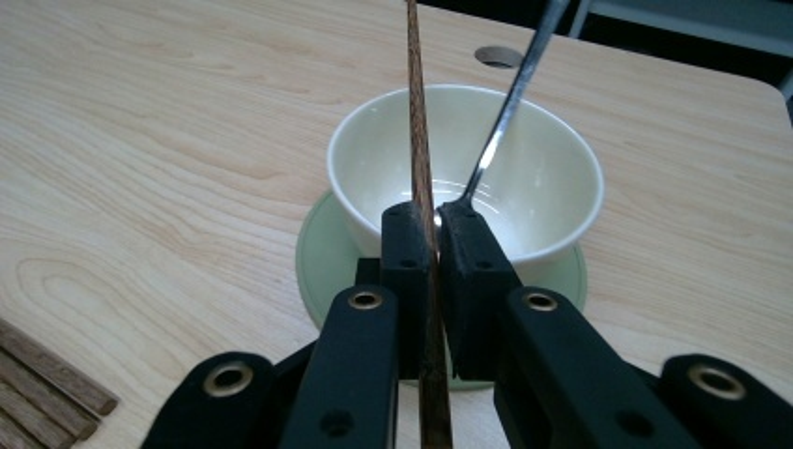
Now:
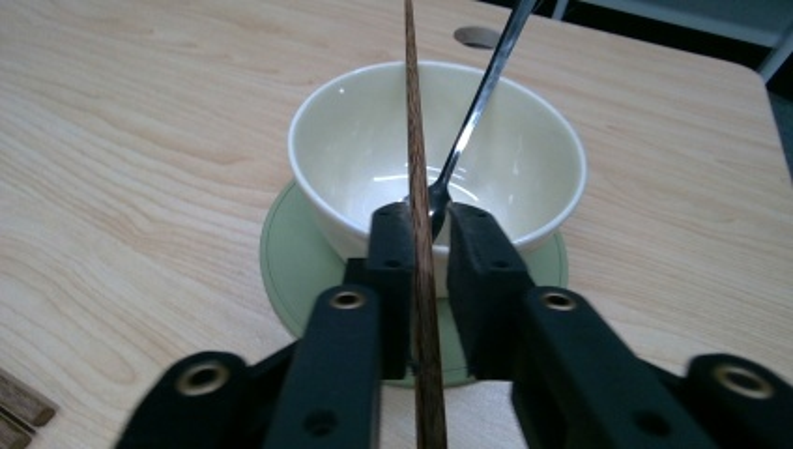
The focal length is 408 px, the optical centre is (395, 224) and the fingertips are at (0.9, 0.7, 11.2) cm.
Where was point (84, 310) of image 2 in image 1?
[139, 313]
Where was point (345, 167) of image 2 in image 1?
[376, 182]
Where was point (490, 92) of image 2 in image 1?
[513, 113]
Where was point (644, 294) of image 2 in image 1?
[661, 305]
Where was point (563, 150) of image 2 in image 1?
[581, 167]
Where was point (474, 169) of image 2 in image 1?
[497, 185]
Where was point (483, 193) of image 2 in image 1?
[505, 208]
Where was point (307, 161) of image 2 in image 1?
[343, 177]
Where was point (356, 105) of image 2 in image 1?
[388, 124]
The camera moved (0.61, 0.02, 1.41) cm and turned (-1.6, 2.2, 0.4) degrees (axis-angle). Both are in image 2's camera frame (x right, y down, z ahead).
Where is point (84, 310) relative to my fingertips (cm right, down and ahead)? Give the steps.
In image 1: (139, 313)
Lens distortion: small
Without the rotation = (139, 313) rotated by (1.6, -2.2, -0.4) degrees = (119, 305)
Parallax in x = 119 - 84 = 35 px
Pixels from centre = 119 - 395 = -276 px
Depth = (focal length * move right - pixels from centre * move ahead) / parallax = (408 * 0.61 - (-276) * 1.41) / 35 = (248.88 - (-389.16)) / 35 = 638.04 / 35 = 18.2 cm
Right of the camera ≈ -14.1 cm
Down from the camera ≈ 3.9 cm
From the fingertips = (right, down, depth) - fingertips = (-14.1, 3.9, 18.2) - (0.9, 0.7, 11.2) = (-15.0, 3.2, 7.0) cm
Is that point where the fingertips would close? no
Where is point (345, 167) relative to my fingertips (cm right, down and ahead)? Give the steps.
In image 1: (376, 182)
Lens distortion: small
Without the rotation = (376, 182) rotated by (1.6, -2.2, -0.4) degrees = (360, 171)
Parallax in x = 360 - 345 = 15 px
Pixels from centre = 360 - 395 = -35 px
Depth = (focal length * move right - pixels from centre * move ahead) / parallax = (408 * 0.61 - (-35) * 1.41) / 15 = (248.88 - (-49.35)) / 15 = 298.23 / 15 = 19.9 cm
Right of the camera = (x - centre x) * depth / focal length = (345 - 395) * 19.9 / 408 = -2.4 cm
Down from the camera = (y - centre y) * depth / focal length = (167 - 224) * 19.9 / 408 = -2.8 cm
From the fingertips = (right, down, depth) - fingertips = (-2.4, -2.8, 19.9) - (0.9, 0.7, 11.2) = (-3.3, -3.5, 8.7) cm
Is that point where the fingertips would close? no
